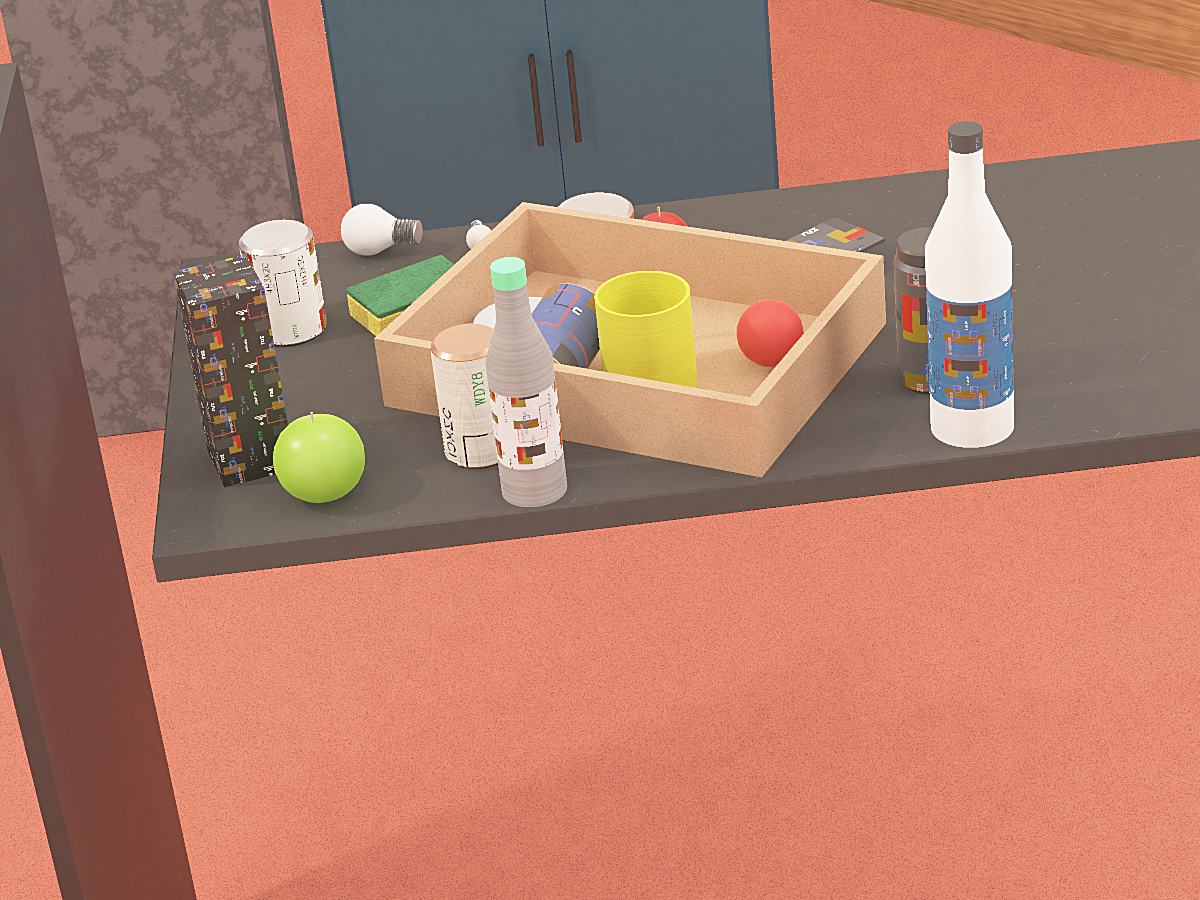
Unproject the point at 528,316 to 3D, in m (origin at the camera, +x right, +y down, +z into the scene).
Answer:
(-0.063, -0.117, 2.443)

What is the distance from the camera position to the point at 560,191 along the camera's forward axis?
4.503 m

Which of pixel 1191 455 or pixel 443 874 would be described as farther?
pixel 443 874

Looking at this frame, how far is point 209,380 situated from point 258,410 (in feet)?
0.191

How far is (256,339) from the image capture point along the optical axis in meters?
2.534

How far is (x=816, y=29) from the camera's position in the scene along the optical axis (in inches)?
225.02

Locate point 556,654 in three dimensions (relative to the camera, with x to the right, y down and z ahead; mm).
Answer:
(-61, 287, 3921)

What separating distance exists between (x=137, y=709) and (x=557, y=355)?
2.739ft

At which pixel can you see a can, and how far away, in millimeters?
[464, 395], 2539 millimeters

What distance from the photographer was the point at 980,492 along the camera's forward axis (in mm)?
4179

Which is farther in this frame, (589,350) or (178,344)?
(178,344)

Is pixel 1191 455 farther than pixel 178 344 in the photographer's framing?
No

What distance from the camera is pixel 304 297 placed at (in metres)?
2.795

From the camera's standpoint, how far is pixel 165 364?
449.1cm

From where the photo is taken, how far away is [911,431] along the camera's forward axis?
2572mm

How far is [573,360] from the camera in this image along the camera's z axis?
2629mm

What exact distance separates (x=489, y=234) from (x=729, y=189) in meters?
1.729

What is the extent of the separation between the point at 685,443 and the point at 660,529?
162.7cm
